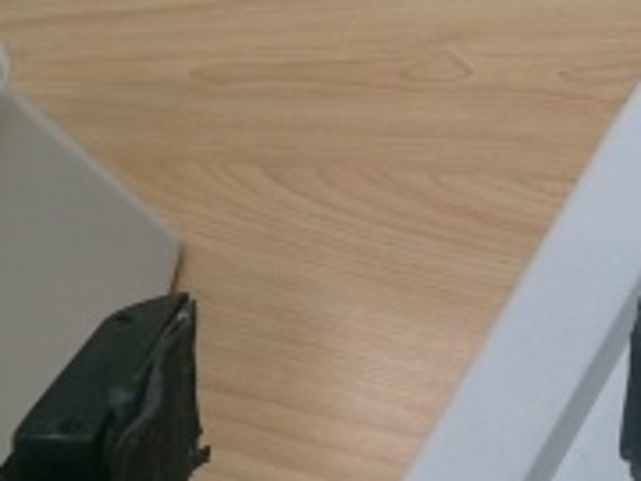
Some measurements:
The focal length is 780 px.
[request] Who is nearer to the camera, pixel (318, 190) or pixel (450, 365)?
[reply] pixel (450, 365)
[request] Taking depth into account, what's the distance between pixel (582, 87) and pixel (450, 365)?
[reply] 11.8 cm
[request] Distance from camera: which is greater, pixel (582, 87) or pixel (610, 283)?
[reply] pixel (582, 87)
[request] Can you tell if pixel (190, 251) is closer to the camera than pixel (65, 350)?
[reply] no
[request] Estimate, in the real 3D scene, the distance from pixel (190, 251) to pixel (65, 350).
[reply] 8.1 cm
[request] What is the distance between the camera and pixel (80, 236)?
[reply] 29.0 cm
